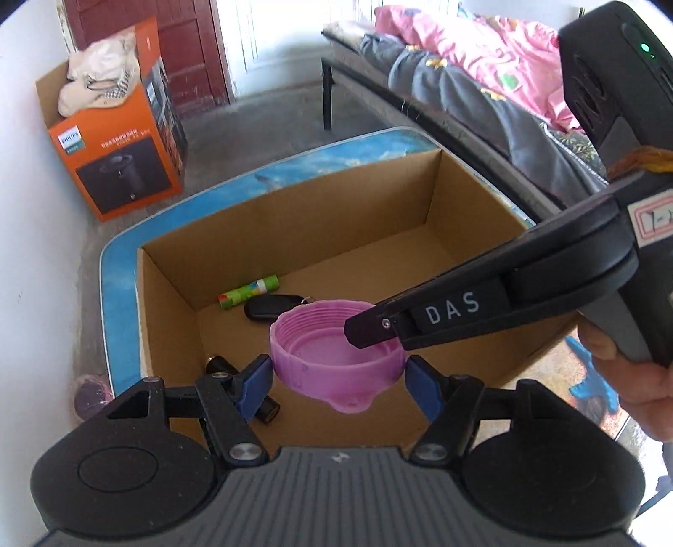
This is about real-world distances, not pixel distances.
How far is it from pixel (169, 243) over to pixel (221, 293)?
about 0.092 meters
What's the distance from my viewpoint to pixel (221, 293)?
about 0.319 meters
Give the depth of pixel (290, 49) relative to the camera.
about 1.501 meters
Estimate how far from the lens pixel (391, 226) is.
about 0.363 meters
